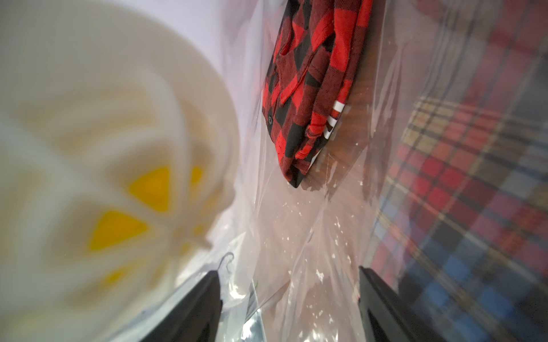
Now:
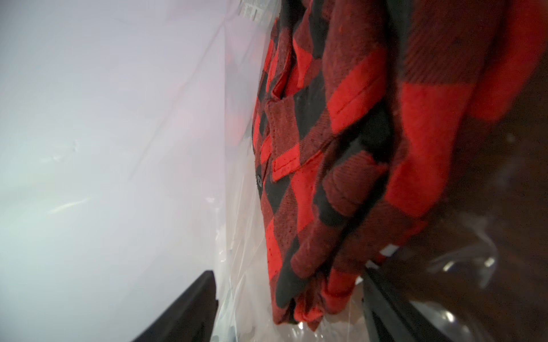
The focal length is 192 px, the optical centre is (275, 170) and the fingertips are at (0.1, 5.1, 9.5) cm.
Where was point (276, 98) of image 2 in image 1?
[282, 55]
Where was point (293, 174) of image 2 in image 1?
[293, 94]
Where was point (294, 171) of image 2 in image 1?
[294, 90]
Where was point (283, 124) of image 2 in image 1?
[287, 68]
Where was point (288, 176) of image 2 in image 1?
[290, 97]
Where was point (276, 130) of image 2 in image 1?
[283, 73]
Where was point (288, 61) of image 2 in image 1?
[289, 36]
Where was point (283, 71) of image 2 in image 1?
[286, 42]
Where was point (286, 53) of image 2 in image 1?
[288, 31]
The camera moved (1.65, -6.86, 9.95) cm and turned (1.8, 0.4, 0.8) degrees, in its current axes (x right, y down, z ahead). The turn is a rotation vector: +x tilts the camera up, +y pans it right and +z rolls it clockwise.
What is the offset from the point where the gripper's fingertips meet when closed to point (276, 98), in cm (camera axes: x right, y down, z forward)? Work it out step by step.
In image 1: (282, 55)
Lens distortion: small, but non-square pixels can throw off triangulation
Estimated depth ≈ 15.5 cm
Right of the camera ≈ 0.1 cm
Down from the camera ≈ -5.4 cm
From the fingertips = (right, down, depth) - fingertips = (0.1, -5.4, 15.5) - (0.1, 5.1, 9.5) = (0.0, -10.5, 6.0) cm
Is that point where the fingertips would close? no
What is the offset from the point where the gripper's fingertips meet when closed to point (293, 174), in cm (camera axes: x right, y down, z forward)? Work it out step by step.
In image 1: (293, 94)
Lens distortion: small, but non-square pixels can throw off triangulation
Estimated depth ≈ 11.4 cm
Right of the camera = (x - centre x) · depth / focal length = (293 - 275) · 11.4 / 192 = 1.1 cm
Down from the camera = (y - centre y) · depth / focal length = (174 - 170) · 11.4 / 192 = 0.2 cm
From the fingertips = (right, down, depth) - fingertips = (1.1, 0.2, 11.4) - (0.1, 5.1, 9.5) = (1.0, -4.9, 1.9) cm
Is that point where the fingertips would close? no
